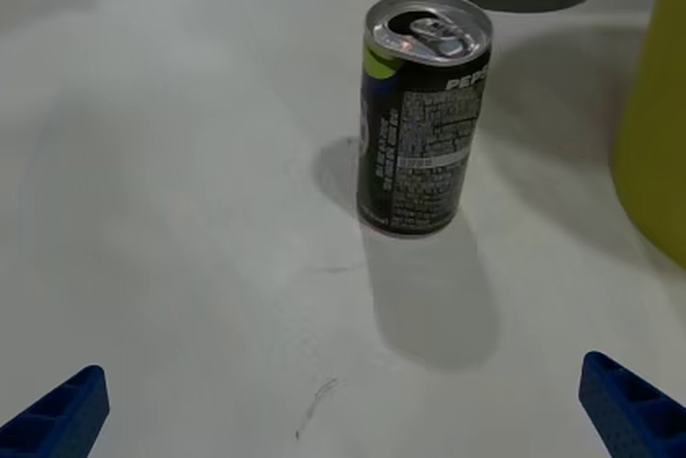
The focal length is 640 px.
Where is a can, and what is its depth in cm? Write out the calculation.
Position in the image: (424, 74)
Endpoints: (362, 111), (478, 116)
Size in pixels = sqrt((478 - 362)^2 + (116 - 111)^2) = 116 px
Actual size: about 4.8 cm
Depth = focal length * actual size / size in pixels = 640 * 4.8 / 116 = 26.5 cm
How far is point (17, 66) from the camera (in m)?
0.400
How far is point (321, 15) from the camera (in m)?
0.454
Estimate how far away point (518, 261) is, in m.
0.305
